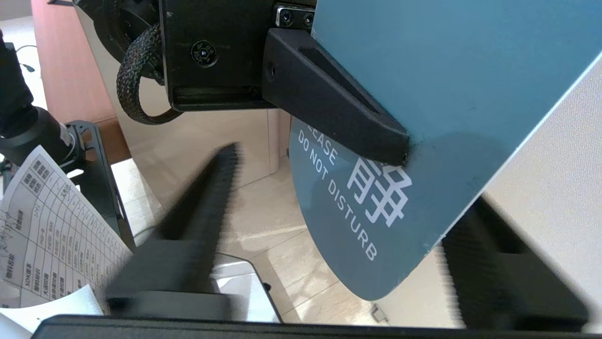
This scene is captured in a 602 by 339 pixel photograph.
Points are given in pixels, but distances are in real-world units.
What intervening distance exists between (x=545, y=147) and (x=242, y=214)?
0.928 metres

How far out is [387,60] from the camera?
0.292 feet

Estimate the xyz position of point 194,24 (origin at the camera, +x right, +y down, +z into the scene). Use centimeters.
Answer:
(-4.2, -5.7, 11.6)

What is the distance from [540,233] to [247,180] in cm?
91.5

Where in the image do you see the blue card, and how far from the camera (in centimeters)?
(423, 94), 8.1 centimeters

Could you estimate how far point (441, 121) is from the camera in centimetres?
7.8

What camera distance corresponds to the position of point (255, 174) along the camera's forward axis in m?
1.118

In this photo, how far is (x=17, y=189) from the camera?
0.218 metres

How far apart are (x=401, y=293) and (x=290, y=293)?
0.349 m

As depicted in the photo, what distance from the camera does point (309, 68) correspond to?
0.103 m

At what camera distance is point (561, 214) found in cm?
30.8

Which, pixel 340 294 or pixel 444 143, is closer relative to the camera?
pixel 444 143

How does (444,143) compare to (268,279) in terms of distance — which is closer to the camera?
(444,143)

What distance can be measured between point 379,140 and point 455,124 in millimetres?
21

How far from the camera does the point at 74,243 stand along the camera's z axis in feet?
0.863

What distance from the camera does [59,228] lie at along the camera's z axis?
0.251 metres

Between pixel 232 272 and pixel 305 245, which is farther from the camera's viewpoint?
pixel 305 245

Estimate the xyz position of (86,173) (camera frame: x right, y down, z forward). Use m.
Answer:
(-0.333, 0.005, 0.459)
